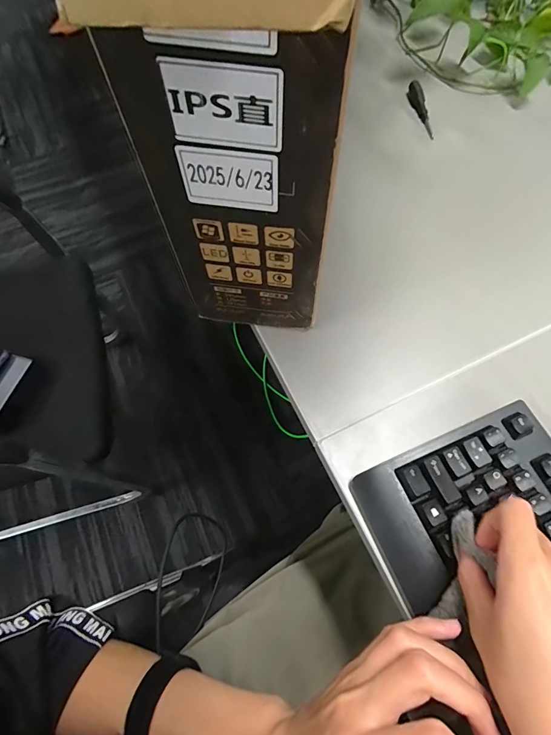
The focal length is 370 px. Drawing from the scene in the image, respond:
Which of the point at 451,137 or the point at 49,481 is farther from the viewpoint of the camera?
the point at 49,481

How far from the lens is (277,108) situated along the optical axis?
0.601ft

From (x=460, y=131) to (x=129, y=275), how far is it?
1.179 m

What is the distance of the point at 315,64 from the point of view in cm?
16.5

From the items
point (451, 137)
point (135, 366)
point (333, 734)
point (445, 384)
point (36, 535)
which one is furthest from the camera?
point (135, 366)

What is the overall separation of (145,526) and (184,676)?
2.662 ft

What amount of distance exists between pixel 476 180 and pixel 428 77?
0.181 m

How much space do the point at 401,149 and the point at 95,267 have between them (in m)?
1.244

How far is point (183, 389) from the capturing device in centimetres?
120.0

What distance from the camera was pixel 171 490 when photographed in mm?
1033

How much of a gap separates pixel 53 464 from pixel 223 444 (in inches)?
21.82

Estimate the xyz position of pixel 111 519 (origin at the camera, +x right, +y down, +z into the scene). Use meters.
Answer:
(-0.446, 0.415, 1.009)

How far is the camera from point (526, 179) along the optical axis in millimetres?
514

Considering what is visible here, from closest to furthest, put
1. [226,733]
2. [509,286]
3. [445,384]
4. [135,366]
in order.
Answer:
[226,733] < [445,384] < [509,286] < [135,366]

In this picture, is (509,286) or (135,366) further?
(135,366)

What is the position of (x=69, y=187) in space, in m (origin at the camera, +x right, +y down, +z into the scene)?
(-0.967, -0.844, 1.742)

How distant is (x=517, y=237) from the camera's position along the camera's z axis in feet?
1.653

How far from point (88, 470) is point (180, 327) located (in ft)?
2.329

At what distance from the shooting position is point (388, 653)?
0.710 ft

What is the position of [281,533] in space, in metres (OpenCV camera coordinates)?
(0.017, 0.450, 1.002)

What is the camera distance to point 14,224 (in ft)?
5.526

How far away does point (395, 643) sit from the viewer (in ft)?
0.711
